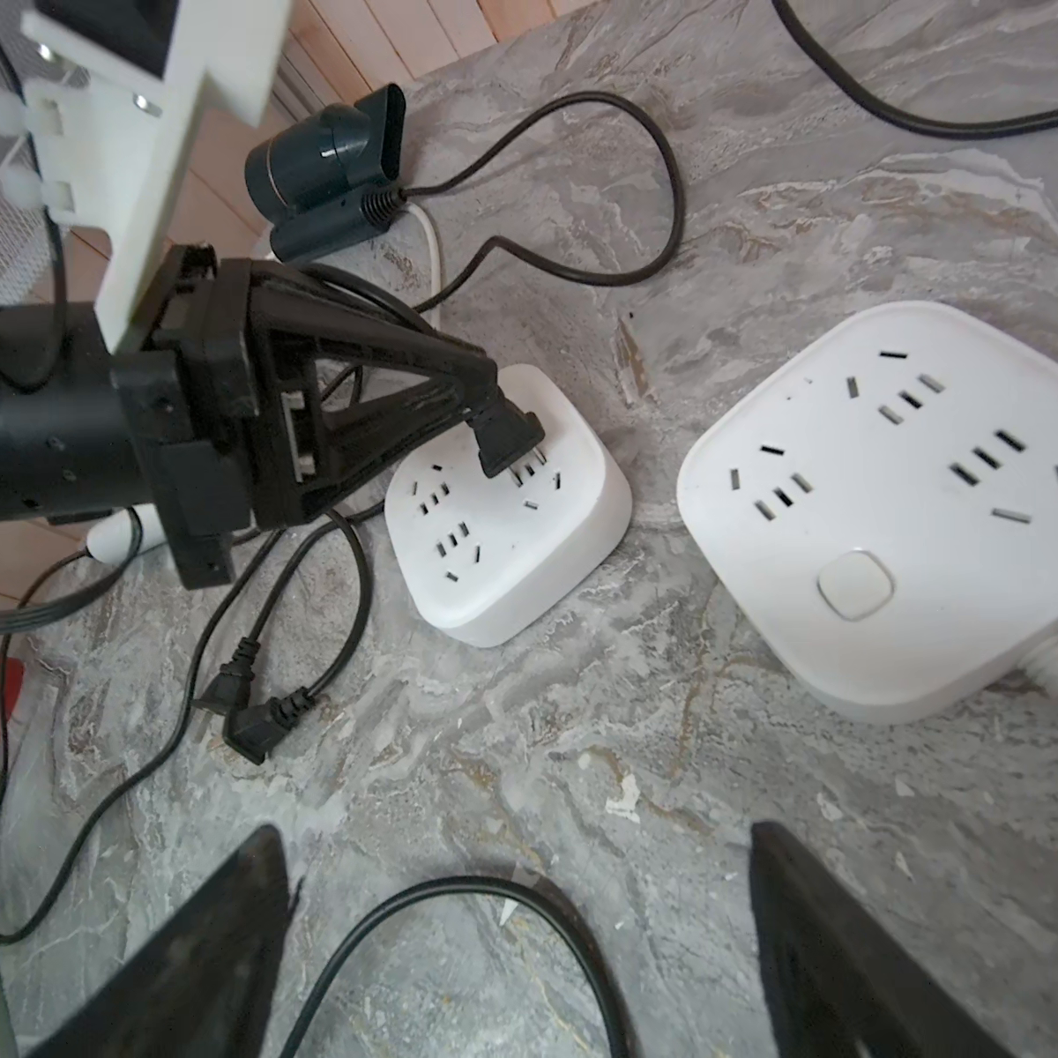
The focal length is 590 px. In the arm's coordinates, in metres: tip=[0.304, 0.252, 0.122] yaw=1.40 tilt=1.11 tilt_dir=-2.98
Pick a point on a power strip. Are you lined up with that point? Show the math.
Power strip: at (506, 549)
Where the gripper would land if lowered vertically: (726, 883)
Error right in the image ≈ -0.058 m
Error up in the image ≈ 0.105 m
Image right, in the arm's axes = (cos(yaw), sin(yaw)) = (cos(1.40), sin(1.40)) = (0.170, 0.985)
Image up, in the arm's axes = (-sin(yaw), cos(yaw)) = (-0.985, 0.170)
Move = error right · image right + error up · image up = -0.058 · (0.170, 0.985) + 0.105 · (-0.985, 0.170) = (-0.113, -0.039) m
New position = tip + move = (0.304, 0.252) + (-0.113, -0.039) = (0.191, 0.213) m
Distance to move = √((-0.113)² + (-0.039)²) = 0.120 m
Lined up (within 0.02 m)? 0.120 ≥ 0.02, so no
